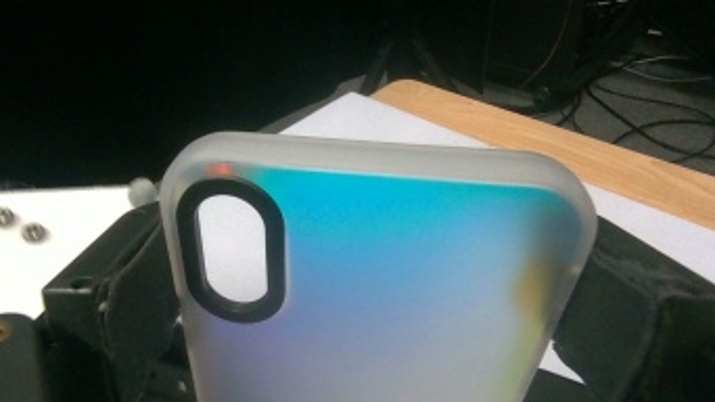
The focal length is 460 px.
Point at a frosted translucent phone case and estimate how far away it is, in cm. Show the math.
Position in the image: (379, 359)
Opposite edges: (178, 294), (569, 294)
Span in the image = 569 - 178 = 391 px
Physical span ≈ 6.8 cm
Distance from the camera = focal length · physical span / span in the image = 460 · 6.8 / 391 = 8.0 cm
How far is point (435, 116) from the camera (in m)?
0.539
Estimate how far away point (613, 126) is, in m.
1.440
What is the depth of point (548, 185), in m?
0.068
